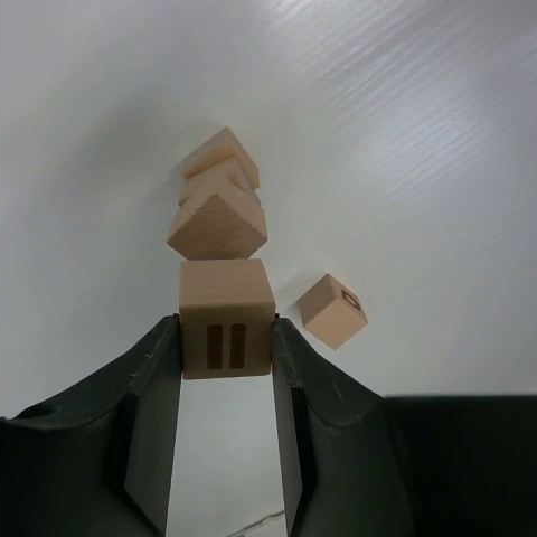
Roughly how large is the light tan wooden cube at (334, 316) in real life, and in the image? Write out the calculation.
True span ≈ 4.0 cm
Edge pixels: (310, 289), (351, 335)
Span in pixels = √((351 - 310)² + (335 - 289)²) = 62 px
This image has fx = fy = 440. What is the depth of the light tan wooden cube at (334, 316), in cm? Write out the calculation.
Depth = focal length × true span / span in pixels = 440 × 4.0 / 62 = 28.4 cm
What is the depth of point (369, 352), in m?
0.324
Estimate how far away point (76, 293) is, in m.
0.292
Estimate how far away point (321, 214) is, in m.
0.266
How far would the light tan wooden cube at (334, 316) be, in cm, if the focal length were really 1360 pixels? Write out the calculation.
Depth = focal length × true span / span in pixels = 1360 × 4.0 / 62 = 87.7 cm
